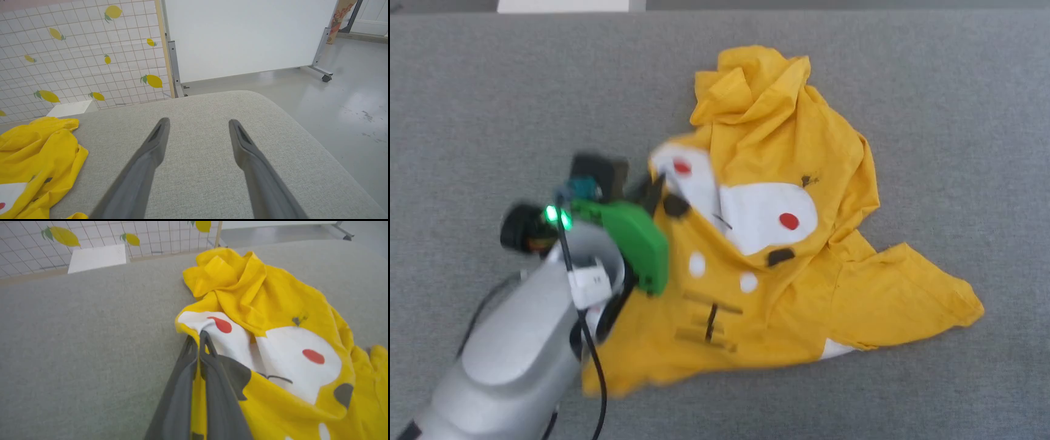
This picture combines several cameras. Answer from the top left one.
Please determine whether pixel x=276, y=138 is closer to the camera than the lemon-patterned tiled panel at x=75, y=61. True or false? true
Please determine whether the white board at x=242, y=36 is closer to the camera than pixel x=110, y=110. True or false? false
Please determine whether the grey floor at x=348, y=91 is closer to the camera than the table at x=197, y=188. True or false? false
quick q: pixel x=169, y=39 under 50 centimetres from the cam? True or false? false
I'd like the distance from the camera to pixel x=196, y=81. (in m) 1.151 metres
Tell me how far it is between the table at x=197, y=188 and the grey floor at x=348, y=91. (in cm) 132.3 centimetres
